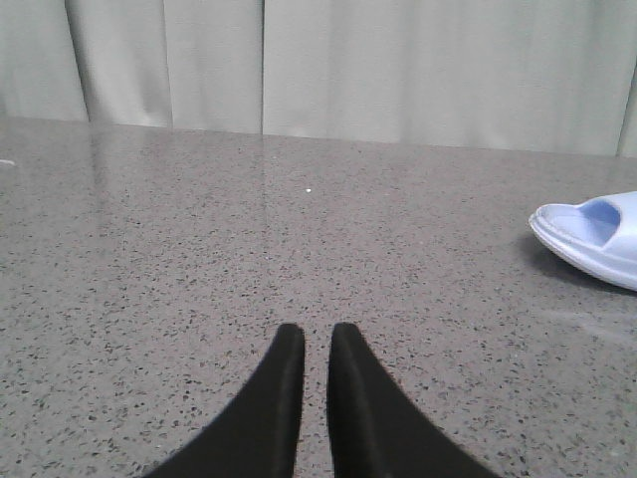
The gripper tips — how far from the slipper at (591,234)? Close to 28.5 cm.
